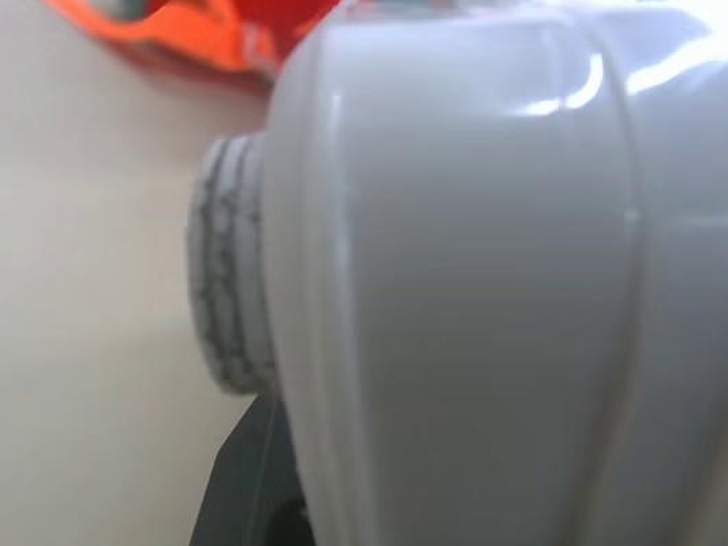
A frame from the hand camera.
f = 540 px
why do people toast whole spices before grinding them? Toasting brings out their aromatic oils and deepens the flavour.
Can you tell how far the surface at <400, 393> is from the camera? approximately 0.048 m
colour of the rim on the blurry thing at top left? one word Orange
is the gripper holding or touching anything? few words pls Can't tell, no clear grip visible
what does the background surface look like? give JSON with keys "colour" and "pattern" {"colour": "beige", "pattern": "plain"}
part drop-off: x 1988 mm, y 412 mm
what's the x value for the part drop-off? The drop-off x value is 1988 mm.
